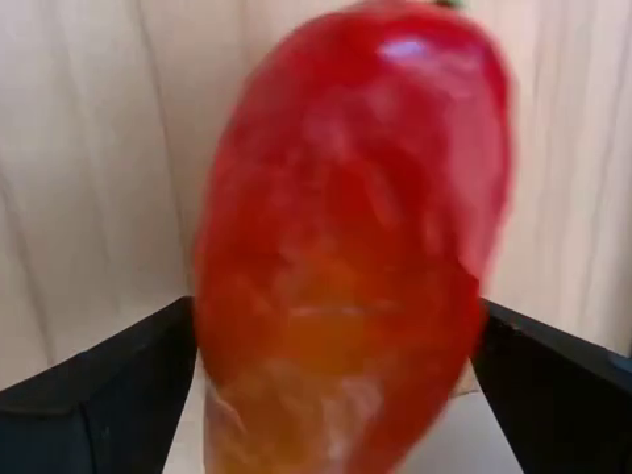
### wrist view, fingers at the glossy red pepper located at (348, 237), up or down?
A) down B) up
B

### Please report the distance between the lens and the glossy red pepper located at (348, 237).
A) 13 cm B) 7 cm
B

